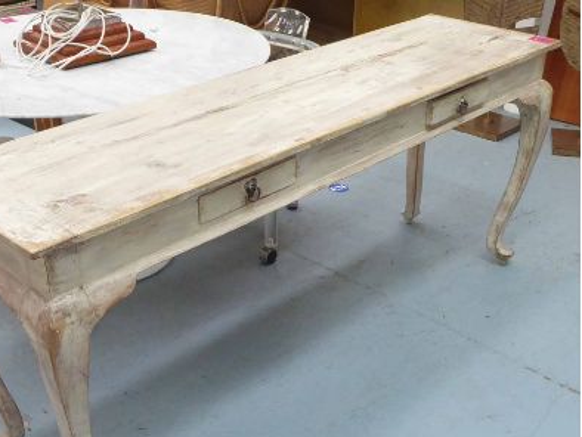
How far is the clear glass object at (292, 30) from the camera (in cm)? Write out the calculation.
Edge pixels: (261, 33), (310, 18)
Actual span ≈ 17.9 cm
Span in pixels = √((310 - 261)² + (33 - 18)²) = 51 px
Focal length ≈ 770 px
Distance from the camera = focal length × actual span / span in pixels = 770 × 17.9 / 51 = 270.3 cm
